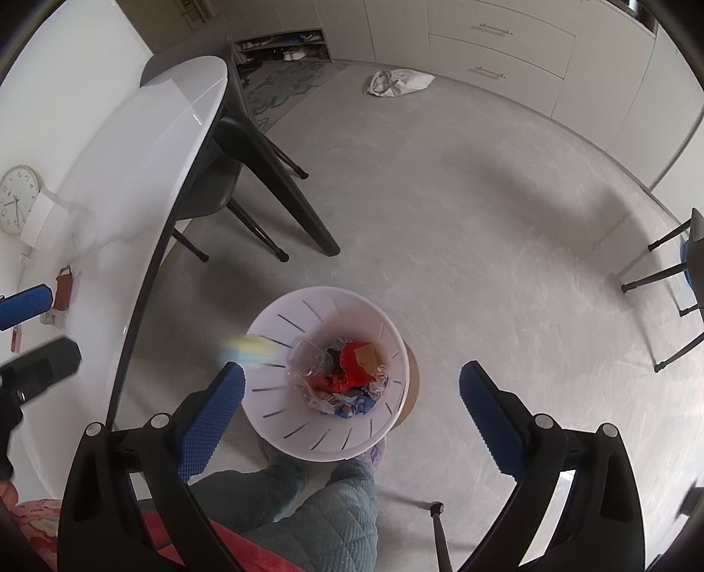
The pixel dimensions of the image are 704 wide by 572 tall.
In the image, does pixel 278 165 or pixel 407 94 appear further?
pixel 407 94

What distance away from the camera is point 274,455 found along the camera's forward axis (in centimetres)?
75.8

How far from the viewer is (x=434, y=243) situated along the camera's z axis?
92.7 cm

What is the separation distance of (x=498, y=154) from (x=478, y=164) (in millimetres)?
141

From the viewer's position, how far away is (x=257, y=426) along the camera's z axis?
0.33 metres

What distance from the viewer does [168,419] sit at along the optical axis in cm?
6.5

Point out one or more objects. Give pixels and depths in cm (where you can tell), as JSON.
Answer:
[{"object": "grey chair", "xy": [211, 185]}, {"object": "blurred yellow-blue scrap", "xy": [251, 345], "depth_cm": 38.8}, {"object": "clear plastic cup", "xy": [310, 356]}]

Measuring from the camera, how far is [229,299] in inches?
40.01

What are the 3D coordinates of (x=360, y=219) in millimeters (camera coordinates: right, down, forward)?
(31, -274, 1013)

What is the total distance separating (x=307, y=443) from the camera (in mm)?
360

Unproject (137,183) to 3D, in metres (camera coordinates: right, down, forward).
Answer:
(-0.270, -0.136, 0.243)

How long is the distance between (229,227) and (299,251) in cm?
40.1

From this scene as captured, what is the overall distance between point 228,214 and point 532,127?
5.333 ft

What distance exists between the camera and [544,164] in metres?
0.94

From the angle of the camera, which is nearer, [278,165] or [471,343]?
[278,165]

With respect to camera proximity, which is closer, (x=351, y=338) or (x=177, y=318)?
(x=351, y=338)

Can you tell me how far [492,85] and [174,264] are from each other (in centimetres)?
196.7

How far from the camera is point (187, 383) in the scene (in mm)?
942
